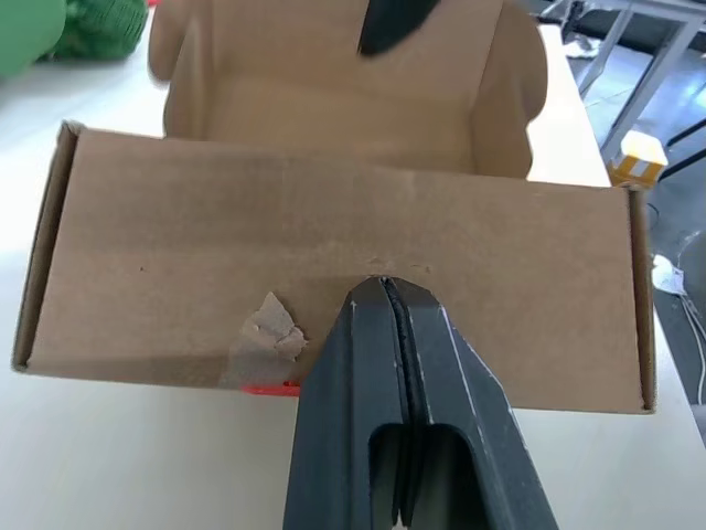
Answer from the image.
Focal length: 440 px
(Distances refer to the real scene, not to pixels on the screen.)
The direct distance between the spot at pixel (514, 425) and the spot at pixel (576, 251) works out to 66mm.
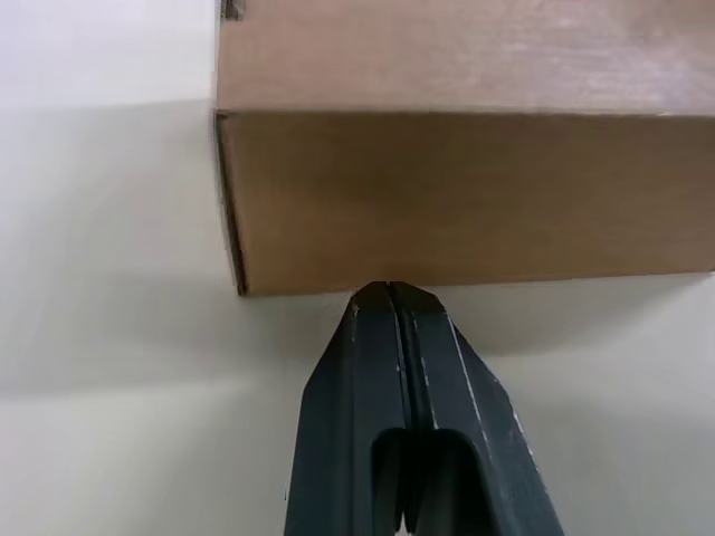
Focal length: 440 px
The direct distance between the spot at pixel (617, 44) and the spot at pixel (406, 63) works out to 40mm.
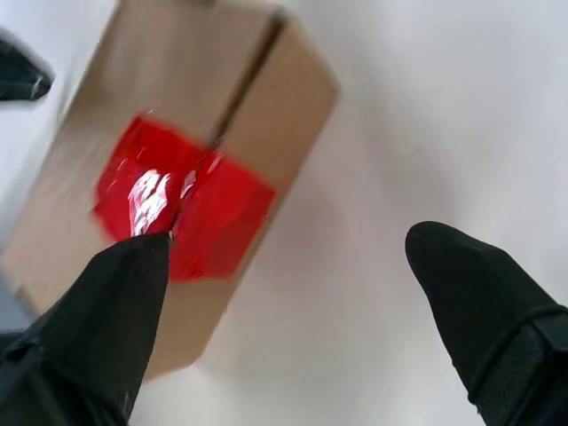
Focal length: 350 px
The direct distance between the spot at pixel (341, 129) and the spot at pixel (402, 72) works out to 34mm.
